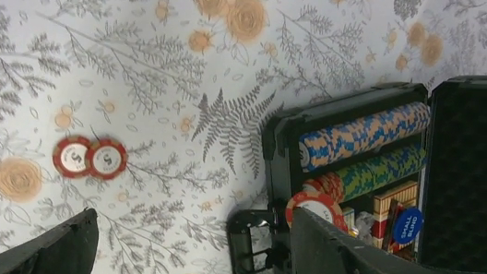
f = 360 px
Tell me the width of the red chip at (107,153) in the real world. Close to 38mm.
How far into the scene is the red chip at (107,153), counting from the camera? I'd say 338mm.
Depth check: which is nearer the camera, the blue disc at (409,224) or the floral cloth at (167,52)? Going with the floral cloth.
